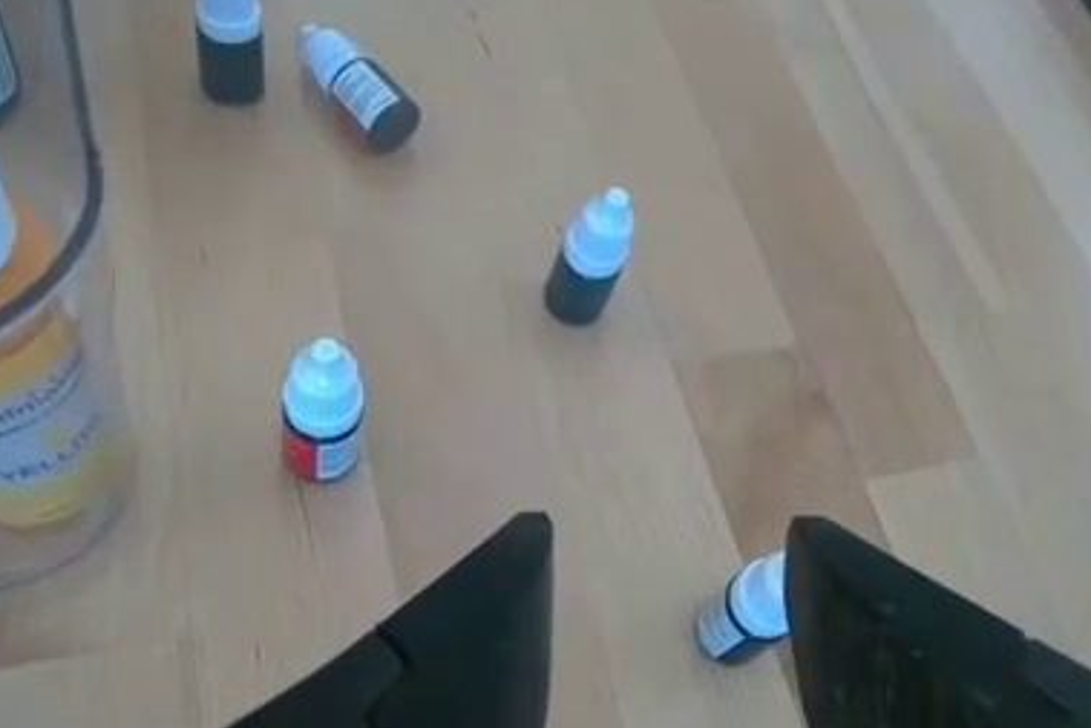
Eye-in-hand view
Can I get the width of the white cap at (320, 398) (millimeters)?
17 mm.

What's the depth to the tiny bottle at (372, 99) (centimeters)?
28.3 cm.

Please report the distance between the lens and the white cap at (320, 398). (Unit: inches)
8.2 in.

